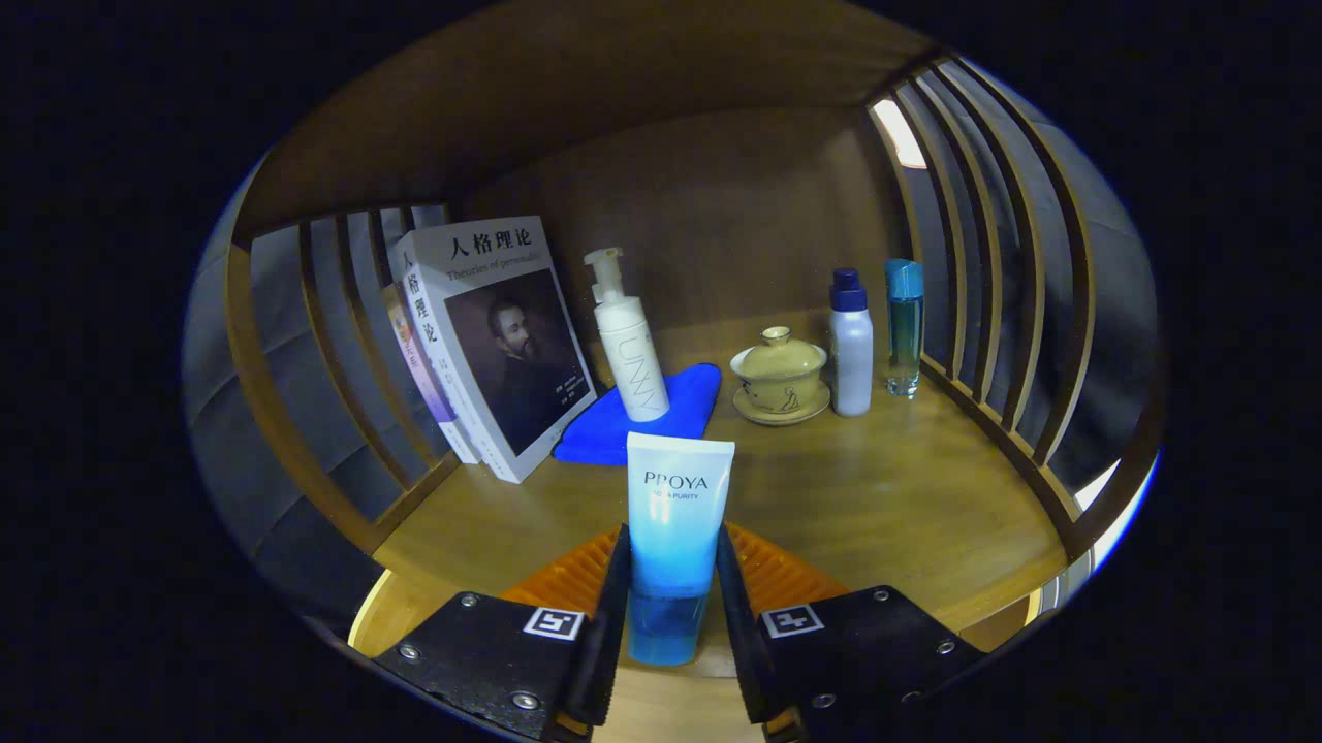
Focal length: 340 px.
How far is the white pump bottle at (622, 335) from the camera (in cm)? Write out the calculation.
Real size ≈ 4.5 cm
Edge pixels: (601, 342), (649, 327)
Size in the image = √((649 − 601)² + (342 − 327)²) = 50 px
Distance = focal length × real size / size in the image = 340 × 4.5 / 50 = 30.6 cm
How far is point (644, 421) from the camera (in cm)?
28.8
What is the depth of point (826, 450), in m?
0.222
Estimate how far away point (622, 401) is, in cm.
30.4
